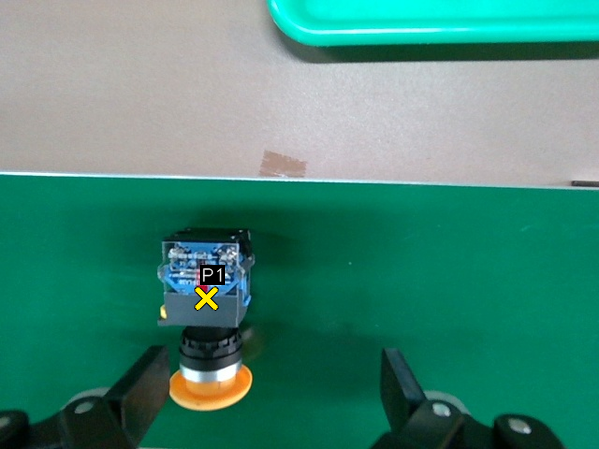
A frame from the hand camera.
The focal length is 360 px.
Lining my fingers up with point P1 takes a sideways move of 0.029 m left.
